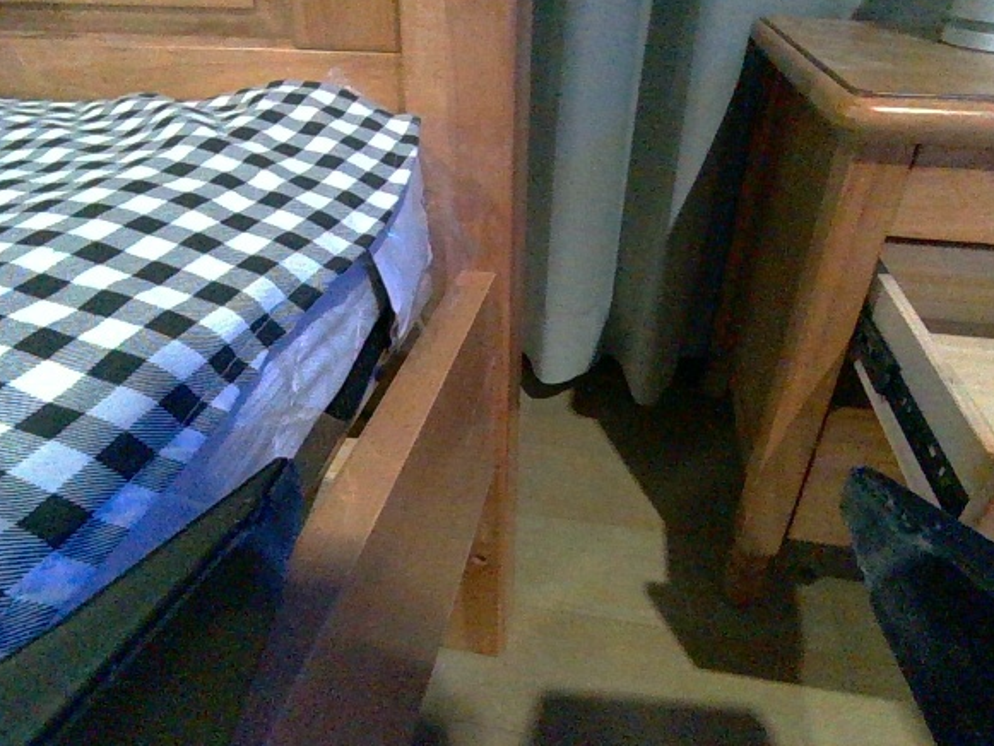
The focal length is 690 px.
Input: you're the gripper. is the checkered bedding at (151, 267) less than 40 centimetres from your fingertips?
A) Yes B) No
Output: A
